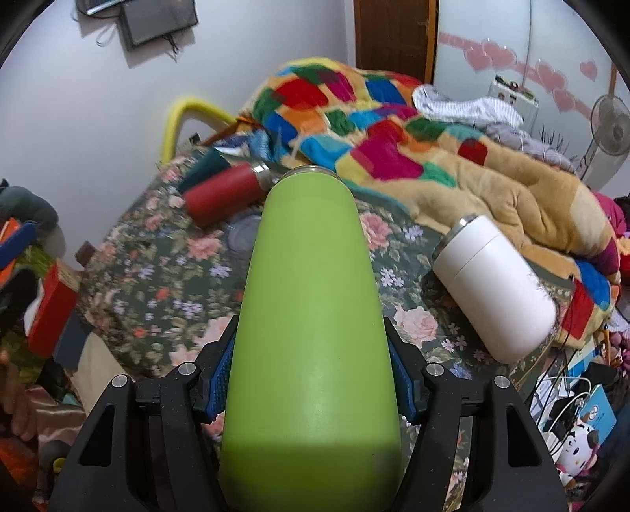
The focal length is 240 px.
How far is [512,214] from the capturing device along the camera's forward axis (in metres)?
0.365

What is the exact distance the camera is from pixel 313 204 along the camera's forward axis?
0.109 m

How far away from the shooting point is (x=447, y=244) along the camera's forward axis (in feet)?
0.637

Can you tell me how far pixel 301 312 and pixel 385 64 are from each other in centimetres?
283.5

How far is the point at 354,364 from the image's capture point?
0.202 ft

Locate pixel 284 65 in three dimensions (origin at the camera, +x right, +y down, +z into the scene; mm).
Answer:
(-90, -790, 751)

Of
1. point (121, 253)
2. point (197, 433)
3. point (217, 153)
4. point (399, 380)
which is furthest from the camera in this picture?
point (121, 253)

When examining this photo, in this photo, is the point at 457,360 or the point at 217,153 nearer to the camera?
the point at 457,360

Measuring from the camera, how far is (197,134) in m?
1.215

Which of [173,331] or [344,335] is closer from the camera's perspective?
[344,335]

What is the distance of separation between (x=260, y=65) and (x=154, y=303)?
172.3 cm

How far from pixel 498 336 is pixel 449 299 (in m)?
0.079

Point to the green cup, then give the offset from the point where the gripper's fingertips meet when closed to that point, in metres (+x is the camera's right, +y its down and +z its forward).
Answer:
(310, 315), offset (0.000, -0.021, -0.059)

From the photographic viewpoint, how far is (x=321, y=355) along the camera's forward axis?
0.203 feet

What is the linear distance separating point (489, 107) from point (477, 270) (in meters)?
0.811

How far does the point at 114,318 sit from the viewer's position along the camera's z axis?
28.4 centimetres

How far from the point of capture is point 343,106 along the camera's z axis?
2.152 ft

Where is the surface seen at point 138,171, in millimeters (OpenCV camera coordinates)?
(-896, -469, 1000)
